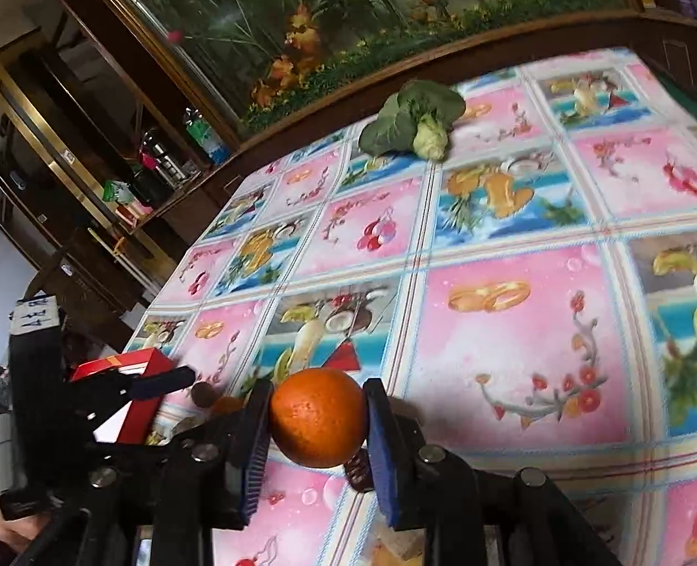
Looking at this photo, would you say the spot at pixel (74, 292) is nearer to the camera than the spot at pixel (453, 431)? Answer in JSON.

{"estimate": false}

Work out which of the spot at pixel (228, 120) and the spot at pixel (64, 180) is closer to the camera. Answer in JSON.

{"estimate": "spot at pixel (228, 120)"}

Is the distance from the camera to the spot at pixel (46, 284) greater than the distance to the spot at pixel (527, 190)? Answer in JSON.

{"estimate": true}

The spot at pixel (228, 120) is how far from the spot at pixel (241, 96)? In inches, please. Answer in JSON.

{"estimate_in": 5.0}

